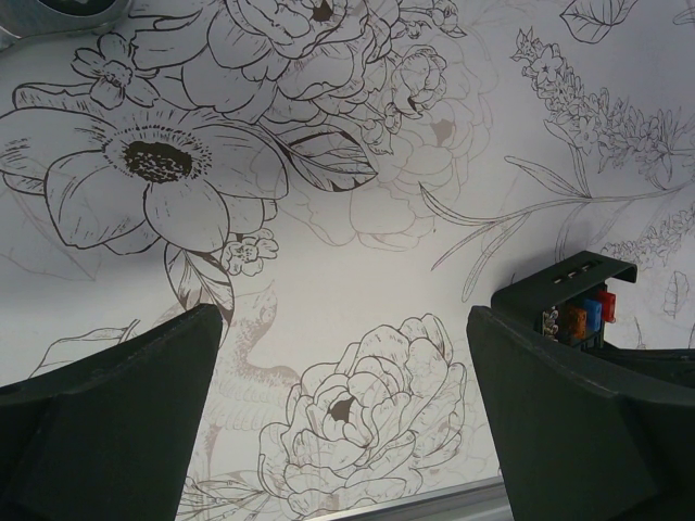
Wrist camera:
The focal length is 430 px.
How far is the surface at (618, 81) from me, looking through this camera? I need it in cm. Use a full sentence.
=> From the viewpoint of this photo, the surface at (618, 81) is 25.0 centimeters away.
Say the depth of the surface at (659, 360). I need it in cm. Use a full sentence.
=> The estimated depth of the surface at (659, 360) from the camera is 20.6 centimeters.
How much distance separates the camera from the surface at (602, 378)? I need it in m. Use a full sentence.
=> Seen from the camera, the surface at (602, 378) lies at a depth of 0.082 meters.
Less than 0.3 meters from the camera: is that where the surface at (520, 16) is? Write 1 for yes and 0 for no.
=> 1
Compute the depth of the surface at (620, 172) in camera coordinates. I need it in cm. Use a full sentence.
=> From the viewpoint of this photo, the surface at (620, 172) is 27.6 centimeters away.
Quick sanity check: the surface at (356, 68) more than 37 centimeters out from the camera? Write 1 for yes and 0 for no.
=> 0
